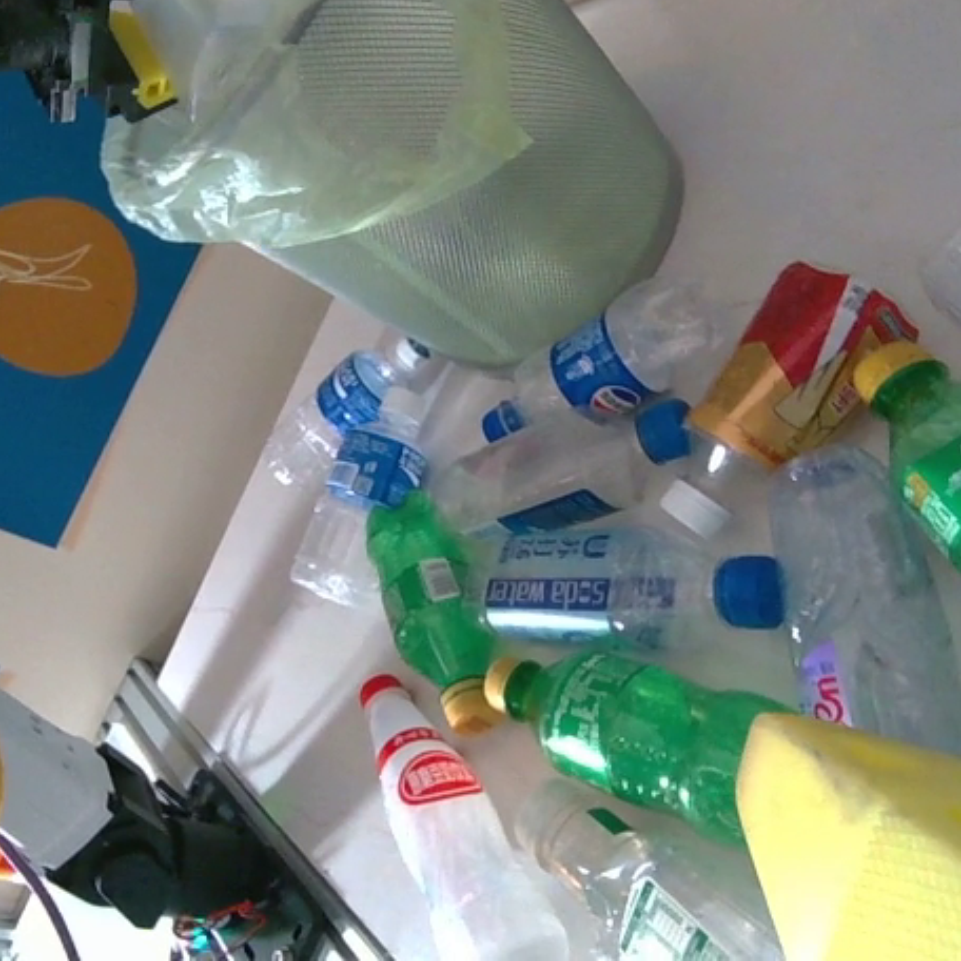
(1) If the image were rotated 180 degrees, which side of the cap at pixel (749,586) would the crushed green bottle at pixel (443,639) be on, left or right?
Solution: right
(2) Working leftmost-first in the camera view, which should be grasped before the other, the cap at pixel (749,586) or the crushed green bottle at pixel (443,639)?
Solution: the crushed green bottle
